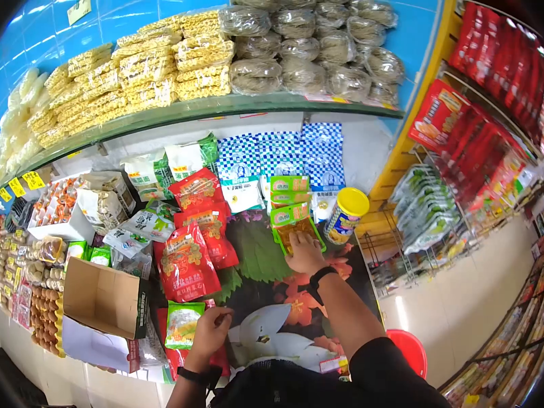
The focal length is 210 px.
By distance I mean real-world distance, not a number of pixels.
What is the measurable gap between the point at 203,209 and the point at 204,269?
0.23 meters

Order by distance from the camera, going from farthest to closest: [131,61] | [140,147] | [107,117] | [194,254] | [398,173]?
[140,147]
[194,254]
[398,173]
[107,117]
[131,61]

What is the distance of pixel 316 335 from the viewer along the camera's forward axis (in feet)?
1.71

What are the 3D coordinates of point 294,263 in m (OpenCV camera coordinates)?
(0.060, 0.161, 0.552)

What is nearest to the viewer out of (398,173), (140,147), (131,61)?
(131,61)

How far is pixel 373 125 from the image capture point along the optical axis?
21.94 inches

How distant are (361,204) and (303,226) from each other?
0.756 feet

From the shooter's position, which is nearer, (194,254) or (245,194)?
(194,254)

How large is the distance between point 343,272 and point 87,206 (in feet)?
3.12

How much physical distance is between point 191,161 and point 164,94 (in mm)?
397

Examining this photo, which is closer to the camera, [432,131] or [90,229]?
[432,131]

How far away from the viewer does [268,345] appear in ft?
1.62

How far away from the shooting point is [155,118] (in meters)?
0.33

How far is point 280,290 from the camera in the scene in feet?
1.98

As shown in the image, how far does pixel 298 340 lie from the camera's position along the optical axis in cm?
50.4

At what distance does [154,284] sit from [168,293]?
0.07 meters

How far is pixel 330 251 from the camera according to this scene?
2.285ft

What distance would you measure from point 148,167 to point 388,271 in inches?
36.56

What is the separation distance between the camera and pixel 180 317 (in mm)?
498

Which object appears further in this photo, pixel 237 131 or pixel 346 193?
pixel 237 131

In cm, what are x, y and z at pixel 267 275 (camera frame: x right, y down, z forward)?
(-1.5, 22.5, 62.9)

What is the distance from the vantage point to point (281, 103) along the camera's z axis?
36.7 centimetres

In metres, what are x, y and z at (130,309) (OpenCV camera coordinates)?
(-0.418, 0.313, 0.456)
